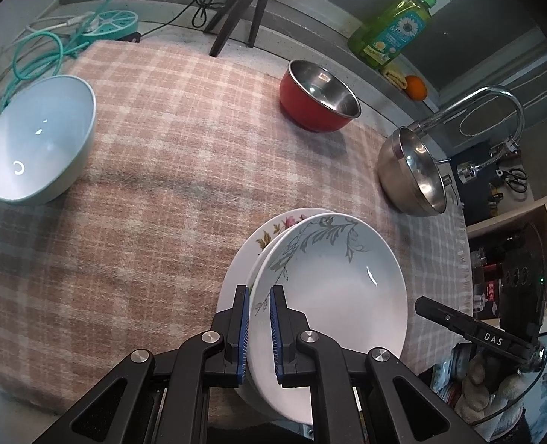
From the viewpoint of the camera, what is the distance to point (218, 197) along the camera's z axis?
201 mm

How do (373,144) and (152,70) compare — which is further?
(373,144)

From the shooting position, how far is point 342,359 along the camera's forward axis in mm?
63

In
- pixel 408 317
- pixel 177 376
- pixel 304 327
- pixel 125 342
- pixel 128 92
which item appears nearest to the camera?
pixel 177 376

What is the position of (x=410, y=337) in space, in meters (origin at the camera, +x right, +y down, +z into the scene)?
(0.219, 0.177, 0.285)

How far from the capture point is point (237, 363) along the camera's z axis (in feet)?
0.219

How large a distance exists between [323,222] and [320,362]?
13.4 cm

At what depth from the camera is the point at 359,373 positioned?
2.45 inches

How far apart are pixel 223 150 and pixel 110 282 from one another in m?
0.158

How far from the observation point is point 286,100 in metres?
0.252

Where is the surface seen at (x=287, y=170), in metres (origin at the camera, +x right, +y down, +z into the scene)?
(0.016, -0.056, 0.246)

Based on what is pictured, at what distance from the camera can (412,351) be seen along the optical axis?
0.932ft

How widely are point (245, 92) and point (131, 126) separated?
149mm

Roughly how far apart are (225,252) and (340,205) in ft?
0.500

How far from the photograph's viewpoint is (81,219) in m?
0.140

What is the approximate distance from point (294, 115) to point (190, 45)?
0.787 ft

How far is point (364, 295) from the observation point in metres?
0.202

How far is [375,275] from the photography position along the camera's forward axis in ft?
0.690

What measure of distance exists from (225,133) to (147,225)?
0.398 feet

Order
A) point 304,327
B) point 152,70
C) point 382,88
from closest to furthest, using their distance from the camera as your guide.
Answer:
point 304,327 < point 152,70 < point 382,88

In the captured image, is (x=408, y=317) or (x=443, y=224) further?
(x=443, y=224)

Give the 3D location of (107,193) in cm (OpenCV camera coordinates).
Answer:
(-13.9, -2.6, 15.7)

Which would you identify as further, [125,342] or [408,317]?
[408,317]
